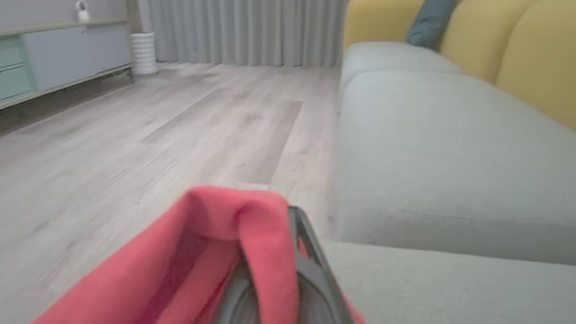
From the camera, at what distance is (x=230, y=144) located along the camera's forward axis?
1604mm

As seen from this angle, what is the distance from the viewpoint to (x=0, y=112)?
1.97 meters

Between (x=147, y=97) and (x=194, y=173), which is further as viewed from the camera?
(x=147, y=97)

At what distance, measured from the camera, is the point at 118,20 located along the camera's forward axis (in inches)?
99.46

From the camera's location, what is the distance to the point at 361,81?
4.227 ft

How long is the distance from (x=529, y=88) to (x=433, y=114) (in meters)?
0.57

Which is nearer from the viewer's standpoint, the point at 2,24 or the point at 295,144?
the point at 295,144

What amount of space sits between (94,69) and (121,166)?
4.468 ft

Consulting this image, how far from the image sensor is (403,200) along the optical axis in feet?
1.71

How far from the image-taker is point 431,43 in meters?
2.13

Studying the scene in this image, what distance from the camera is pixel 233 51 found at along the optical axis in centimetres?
363.1

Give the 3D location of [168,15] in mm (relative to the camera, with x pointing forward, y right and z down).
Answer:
(3564, -1277, -1571)

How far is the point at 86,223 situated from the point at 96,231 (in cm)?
6.6

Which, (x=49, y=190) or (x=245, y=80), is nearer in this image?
(x=49, y=190)

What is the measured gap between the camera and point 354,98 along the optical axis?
1.14 meters

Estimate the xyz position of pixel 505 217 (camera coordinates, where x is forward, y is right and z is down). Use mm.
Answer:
(481, 325, 83)

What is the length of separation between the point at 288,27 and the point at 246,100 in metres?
1.53

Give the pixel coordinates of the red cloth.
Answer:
(226,247)
